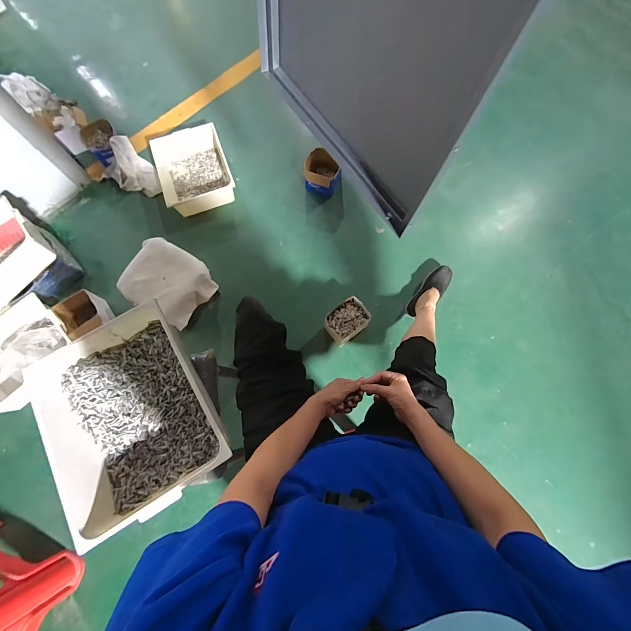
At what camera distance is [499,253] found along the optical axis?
1.271 m

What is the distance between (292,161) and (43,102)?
127.5 centimetres

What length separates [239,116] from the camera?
1.447m

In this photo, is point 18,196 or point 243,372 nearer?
point 243,372

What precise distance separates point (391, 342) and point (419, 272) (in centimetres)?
32.4

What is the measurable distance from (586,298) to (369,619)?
4.947 ft

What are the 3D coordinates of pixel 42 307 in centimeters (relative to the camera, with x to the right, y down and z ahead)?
(-101.8, -2.9, 112.7)

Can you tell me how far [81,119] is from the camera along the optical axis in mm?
1339

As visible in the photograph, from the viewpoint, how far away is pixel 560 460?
3.383 ft

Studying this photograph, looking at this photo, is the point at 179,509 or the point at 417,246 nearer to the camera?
the point at 179,509

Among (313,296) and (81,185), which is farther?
(81,185)

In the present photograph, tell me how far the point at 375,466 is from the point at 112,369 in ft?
1.921

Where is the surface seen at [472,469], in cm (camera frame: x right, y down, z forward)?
(22.6, 22.1, 43.4)

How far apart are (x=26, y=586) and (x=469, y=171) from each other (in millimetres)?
2073

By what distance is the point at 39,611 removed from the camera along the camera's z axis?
835mm

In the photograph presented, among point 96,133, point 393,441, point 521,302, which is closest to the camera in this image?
point 393,441

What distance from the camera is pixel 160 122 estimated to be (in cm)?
144.7

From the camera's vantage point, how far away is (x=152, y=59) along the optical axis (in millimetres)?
1621

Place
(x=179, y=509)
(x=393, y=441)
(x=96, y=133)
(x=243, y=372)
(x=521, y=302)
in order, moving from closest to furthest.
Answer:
(x=393, y=441), (x=243, y=372), (x=179, y=509), (x=521, y=302), (x=96, y=133)

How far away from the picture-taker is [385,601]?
0.670 ft

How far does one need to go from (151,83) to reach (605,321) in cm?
234.5

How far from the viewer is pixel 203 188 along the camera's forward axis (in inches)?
53.09

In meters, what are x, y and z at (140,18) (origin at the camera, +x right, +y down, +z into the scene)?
(-1.008, -1.706, 1.737)
